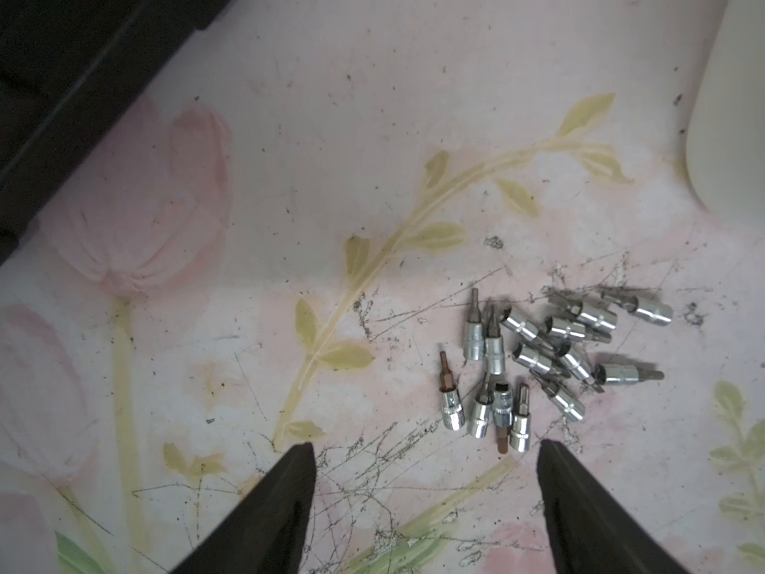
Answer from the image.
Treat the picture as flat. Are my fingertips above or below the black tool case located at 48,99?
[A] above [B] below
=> B
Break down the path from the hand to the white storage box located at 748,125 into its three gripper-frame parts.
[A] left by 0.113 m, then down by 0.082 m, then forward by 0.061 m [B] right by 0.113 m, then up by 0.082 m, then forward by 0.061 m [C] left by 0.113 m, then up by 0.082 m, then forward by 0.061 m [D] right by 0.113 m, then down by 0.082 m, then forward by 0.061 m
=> B
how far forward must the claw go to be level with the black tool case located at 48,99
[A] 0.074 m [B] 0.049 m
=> A
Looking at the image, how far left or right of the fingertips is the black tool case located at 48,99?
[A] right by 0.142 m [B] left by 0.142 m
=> B
